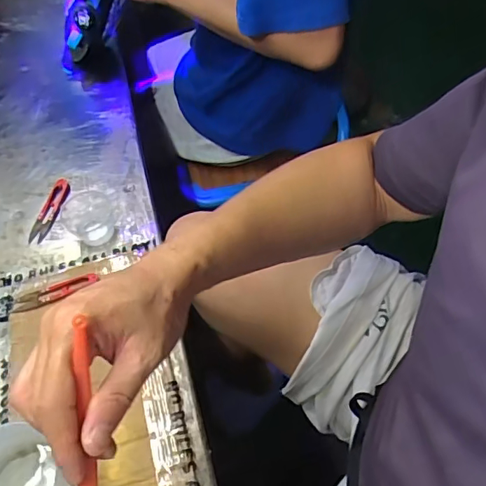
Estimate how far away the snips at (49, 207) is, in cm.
65.9
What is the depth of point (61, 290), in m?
0.57
